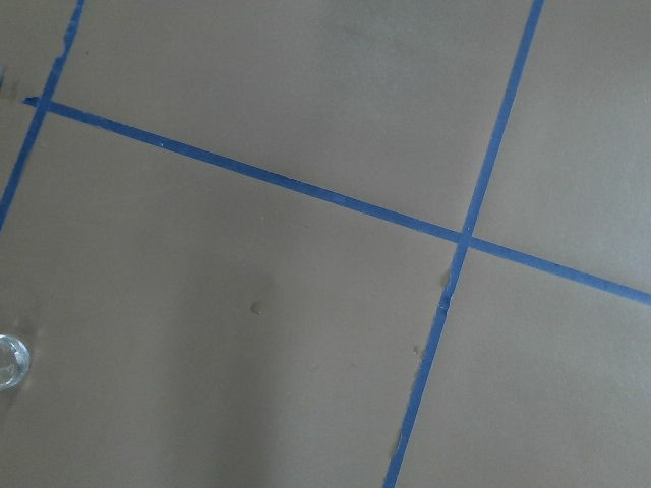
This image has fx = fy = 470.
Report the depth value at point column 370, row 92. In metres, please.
0.435 m
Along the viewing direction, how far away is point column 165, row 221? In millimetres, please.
423 mm
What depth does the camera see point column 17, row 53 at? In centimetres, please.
42.6 cm
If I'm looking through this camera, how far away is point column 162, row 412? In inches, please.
16.3 in
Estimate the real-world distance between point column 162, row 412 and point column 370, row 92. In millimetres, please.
344 mm
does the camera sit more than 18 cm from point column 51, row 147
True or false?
true
